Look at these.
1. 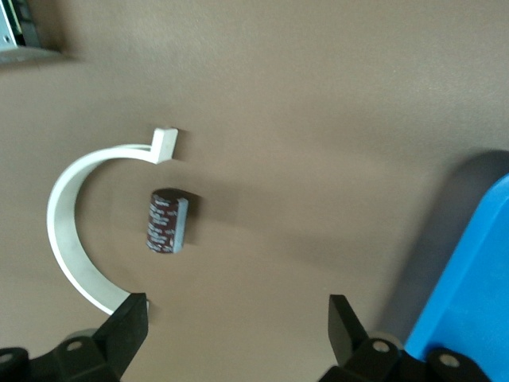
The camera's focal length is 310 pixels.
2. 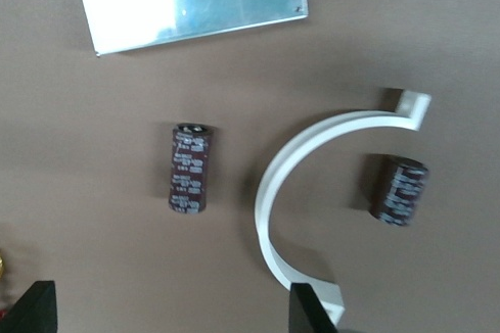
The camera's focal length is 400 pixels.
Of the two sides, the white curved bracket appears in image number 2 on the right.
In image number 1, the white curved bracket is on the left.
